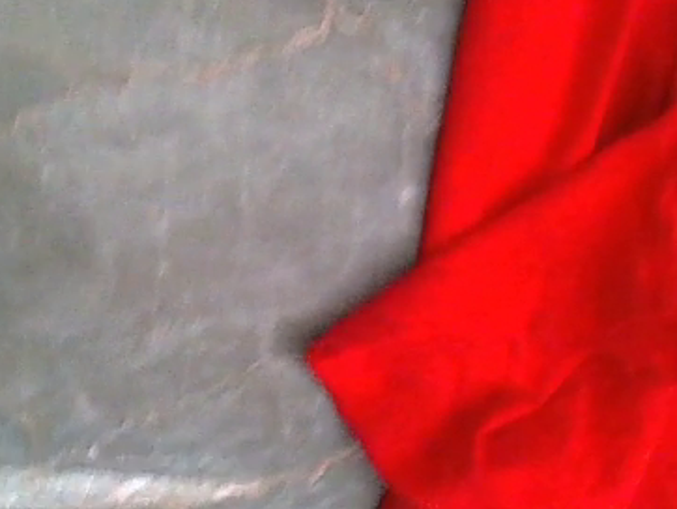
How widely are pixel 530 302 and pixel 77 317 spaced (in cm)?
13.3

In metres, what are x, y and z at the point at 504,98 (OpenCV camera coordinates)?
(0.048, -0.045, 0.216)

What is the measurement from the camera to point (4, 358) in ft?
0.526

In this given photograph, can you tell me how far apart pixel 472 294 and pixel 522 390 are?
4.0cm

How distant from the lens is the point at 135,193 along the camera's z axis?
0.557 ft

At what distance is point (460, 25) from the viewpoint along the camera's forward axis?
0.210 meters

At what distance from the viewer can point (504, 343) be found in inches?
8.88

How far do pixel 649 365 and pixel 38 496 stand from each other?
187mm

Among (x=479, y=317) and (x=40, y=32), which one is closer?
(x=40, y=32)

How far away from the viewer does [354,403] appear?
206 mm

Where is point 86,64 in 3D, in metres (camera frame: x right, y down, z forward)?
(-0.053, -0.040, 0.159)

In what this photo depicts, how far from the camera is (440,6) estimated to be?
0.206 meters

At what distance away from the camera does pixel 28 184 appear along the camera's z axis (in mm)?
157

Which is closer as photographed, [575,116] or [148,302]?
[148,302]

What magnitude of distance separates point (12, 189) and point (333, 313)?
0.291ft

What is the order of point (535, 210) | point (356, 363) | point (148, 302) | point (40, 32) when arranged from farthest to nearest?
point (535, 210) → point (356, 363) → point (148, 302) → point (40, 32)

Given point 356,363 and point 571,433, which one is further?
point 571,433

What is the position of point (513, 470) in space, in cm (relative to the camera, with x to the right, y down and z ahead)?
(5.2, 6.4, 21.2)

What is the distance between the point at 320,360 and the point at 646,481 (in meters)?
0.167

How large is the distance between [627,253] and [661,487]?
4.44 inches

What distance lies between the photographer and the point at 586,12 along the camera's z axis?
8.82 inches

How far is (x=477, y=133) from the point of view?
21.4 centimetres

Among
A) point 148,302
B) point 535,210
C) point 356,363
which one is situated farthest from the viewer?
point 535,210
